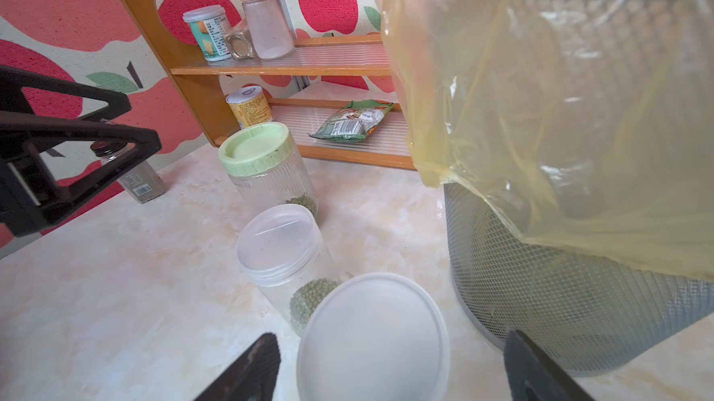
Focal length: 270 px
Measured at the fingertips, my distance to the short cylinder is 12 centimeters.
